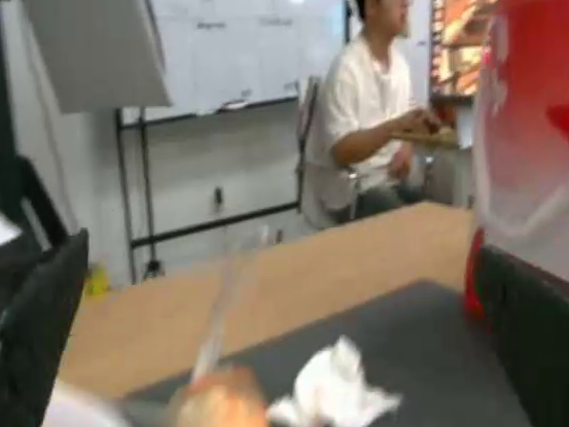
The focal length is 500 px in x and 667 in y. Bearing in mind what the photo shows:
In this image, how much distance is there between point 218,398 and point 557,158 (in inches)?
10.99

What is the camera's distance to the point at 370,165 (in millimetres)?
2172

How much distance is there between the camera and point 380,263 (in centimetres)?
76.4

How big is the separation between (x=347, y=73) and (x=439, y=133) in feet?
1.888

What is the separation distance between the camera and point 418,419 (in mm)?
418

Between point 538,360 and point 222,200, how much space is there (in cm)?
325.9

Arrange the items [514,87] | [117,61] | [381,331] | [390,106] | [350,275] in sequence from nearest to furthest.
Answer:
[514,87]
[381,331]
[350,275]
[117,61]
[390,106]

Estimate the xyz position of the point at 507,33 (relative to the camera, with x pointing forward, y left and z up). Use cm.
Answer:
(40.8, -17.1, 10.3)

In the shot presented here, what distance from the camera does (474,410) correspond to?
42.4cm

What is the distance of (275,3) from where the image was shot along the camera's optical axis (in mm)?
3211

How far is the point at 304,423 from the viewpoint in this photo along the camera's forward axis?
39.3 cm

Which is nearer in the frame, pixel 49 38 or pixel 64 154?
pixel 49 38

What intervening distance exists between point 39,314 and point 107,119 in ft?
9.378

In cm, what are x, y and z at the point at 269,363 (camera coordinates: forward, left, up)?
(51.9, 1.7, -11.8)

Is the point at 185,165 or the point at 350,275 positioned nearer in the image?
the point at 350,275

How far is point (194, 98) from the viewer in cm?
292.1

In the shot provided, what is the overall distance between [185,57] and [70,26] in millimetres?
1283

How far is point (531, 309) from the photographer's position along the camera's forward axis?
0.105 m

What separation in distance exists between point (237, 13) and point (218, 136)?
1.882ft

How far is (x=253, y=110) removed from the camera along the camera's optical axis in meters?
3.345

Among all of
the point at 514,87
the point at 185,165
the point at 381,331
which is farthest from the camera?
the point at 185,165

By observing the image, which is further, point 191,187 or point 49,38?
point 191,187

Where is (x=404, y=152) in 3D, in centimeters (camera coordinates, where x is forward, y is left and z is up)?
(220.4, -50.8, 19.2)
